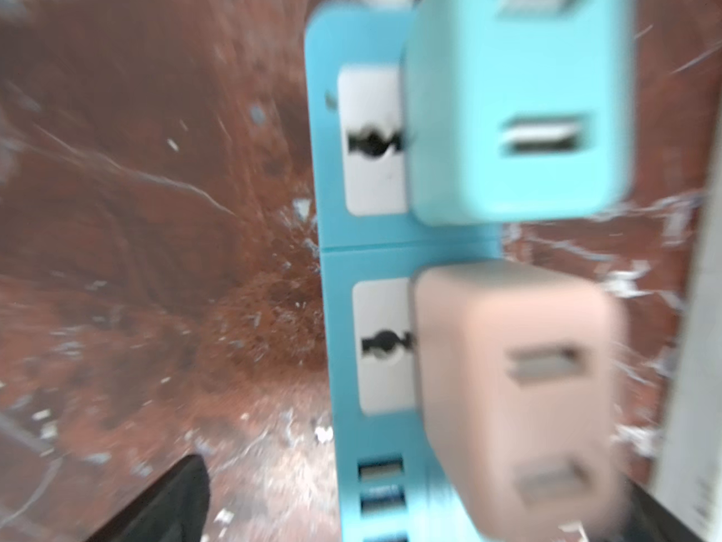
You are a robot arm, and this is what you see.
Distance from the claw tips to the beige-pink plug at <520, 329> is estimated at 2.3 in.
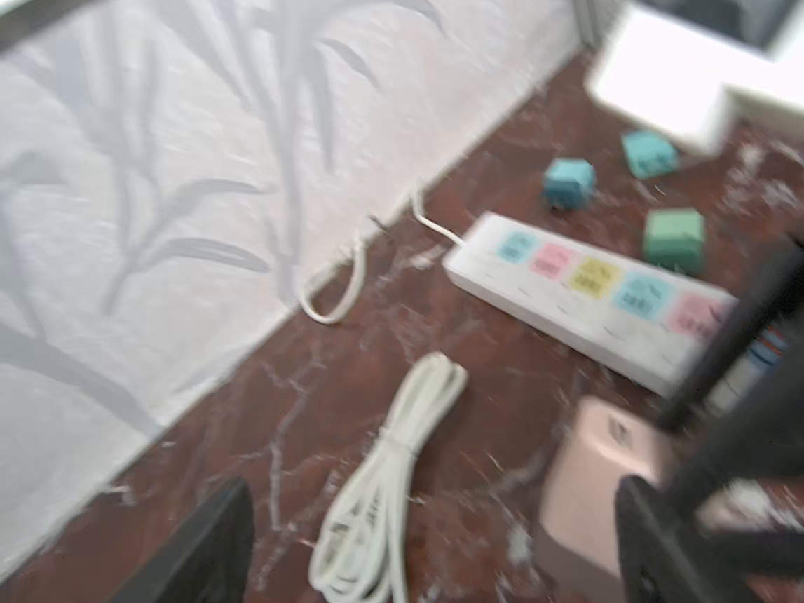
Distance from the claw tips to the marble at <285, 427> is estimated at 16.0 in.
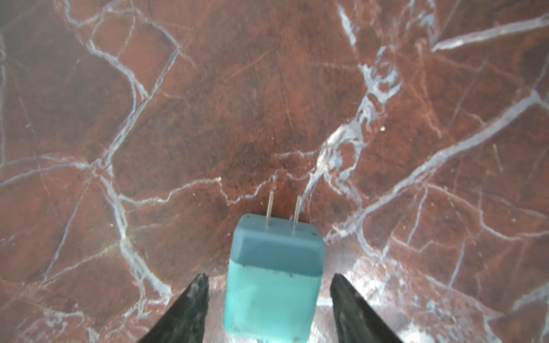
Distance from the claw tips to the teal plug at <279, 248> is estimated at 0.9 in.
